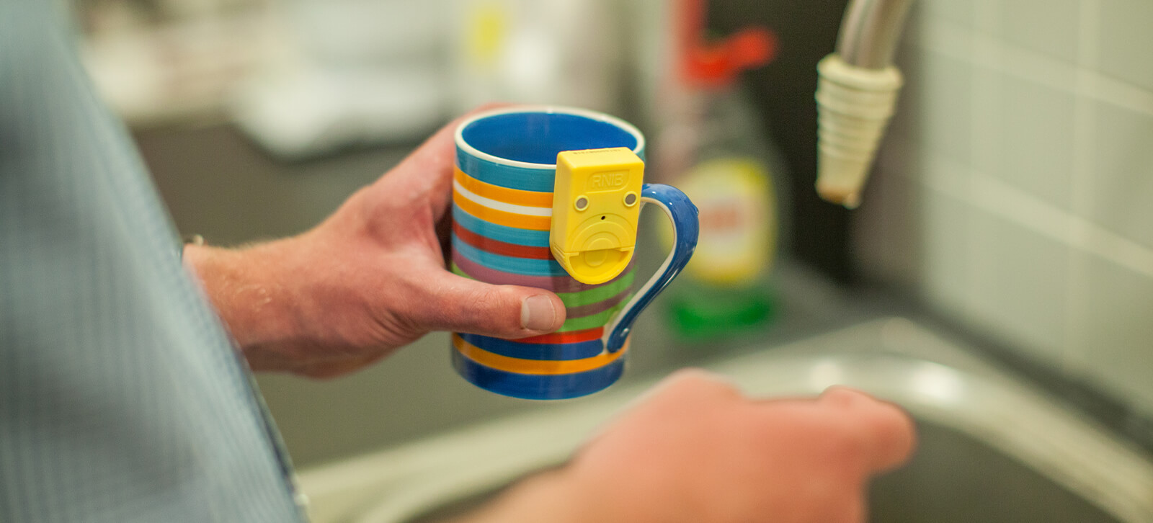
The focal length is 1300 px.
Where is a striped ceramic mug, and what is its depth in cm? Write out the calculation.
Position in the image: (527, 257)
Edges: (527, 107), (564, 398)
Span in pixels = sqrt((564 - 527)^2 + (398 - 107)^2) = 293 px
Physical span: about 12.4 cm
Depth = focal length * physical span / span in pixels = 1300 * 12.4 / 293 = 55.0 cm
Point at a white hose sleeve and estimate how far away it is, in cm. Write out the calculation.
Position in the image: (850, 124)
Edges: (837, 203), (860, 67)
Span in pixels = sqrt((860 - 837)^2 + (203 - 67)^2) = 138 px
Physical span: about 6.7 cm
Depth = focal length * physical span / span in pixels = 1300 * 6.7 / 138 = 63.1 cm
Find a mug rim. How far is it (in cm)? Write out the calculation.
Position in the image: (540, 109)
Edges: (455, 137), (634, 126)
Span in pixels = sqrt((634 - 455)^2 + (137 - 126)^2) = 179 px
Physical span: about 7.7 cm
Depth = focal length * physical span / span in pixels = 1300 * 7.7 / 179 = 55.9 cm
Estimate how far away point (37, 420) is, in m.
0.393
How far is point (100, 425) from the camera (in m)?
0.398
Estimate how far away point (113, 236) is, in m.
0.399
